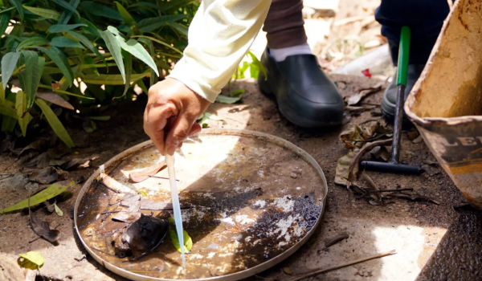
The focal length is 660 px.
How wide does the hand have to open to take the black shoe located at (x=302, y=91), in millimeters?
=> ~107 millimeters
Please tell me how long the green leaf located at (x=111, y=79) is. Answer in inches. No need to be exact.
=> ~5 inches
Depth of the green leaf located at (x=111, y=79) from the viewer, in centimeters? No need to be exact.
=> ~113 centimeters
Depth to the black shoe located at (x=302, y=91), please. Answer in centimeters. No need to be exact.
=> ~119 centimeters
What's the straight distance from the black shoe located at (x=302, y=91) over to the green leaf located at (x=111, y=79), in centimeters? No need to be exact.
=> ~34 centimeters
